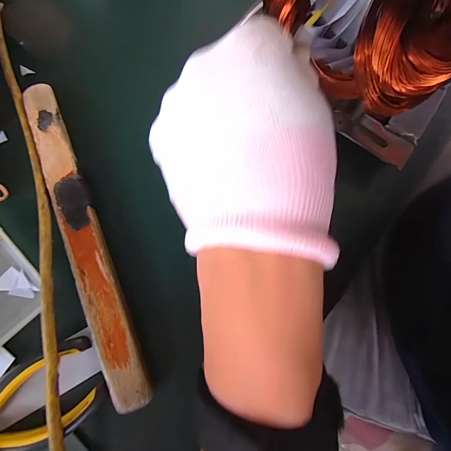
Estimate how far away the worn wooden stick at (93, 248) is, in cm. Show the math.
Endpoints: (33, 86), (137, 410)
True size ≈ 27.8 cm
Size in the image = √((137 − 33)² + (410 − 86)²) = 340 px
Focal length ≈ 290 px
Depth = focal length × true size ÷ size in the image = 290 × 27.8 ÷ 340 = 23.7 cm
